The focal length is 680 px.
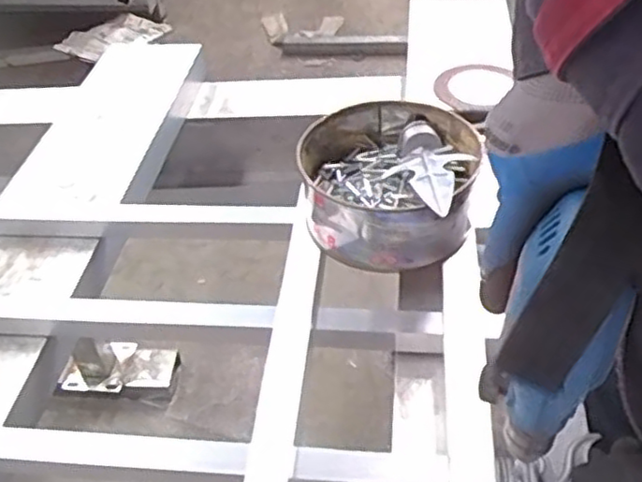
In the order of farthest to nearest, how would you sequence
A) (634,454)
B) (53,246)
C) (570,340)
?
(53,246), (634,454), (570,340)

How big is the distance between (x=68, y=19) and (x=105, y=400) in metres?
1.376

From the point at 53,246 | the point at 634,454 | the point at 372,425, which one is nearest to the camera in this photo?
the point at 634,454

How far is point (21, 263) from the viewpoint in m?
0.709

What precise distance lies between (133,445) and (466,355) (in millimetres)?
263

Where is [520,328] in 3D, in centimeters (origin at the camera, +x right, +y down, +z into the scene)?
(8.8, 3.9, 30.7)

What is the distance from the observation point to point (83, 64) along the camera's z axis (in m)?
2.309

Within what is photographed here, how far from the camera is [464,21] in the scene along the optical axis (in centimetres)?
103.1

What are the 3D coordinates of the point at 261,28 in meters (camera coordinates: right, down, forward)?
(-0.224, -0.801, 2.568)

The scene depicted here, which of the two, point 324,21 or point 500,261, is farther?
point 324,21

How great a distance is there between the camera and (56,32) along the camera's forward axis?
7.080 ft

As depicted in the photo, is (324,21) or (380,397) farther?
(324,21)

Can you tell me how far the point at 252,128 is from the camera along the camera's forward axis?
3.224ft

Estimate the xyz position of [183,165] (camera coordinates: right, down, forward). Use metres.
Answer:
(-0.207, -0.114, 1.023)

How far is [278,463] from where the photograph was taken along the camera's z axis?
48.2 cm

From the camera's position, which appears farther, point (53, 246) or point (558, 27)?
point (53, 246)

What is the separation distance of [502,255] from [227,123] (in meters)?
0.661

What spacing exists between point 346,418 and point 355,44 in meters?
1.482

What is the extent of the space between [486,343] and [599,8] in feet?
1.285

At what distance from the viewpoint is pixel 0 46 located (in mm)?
2158

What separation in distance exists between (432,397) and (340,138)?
271 millimetres

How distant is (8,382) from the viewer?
59.6 centimetres

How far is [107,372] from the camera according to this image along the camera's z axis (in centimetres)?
135.2
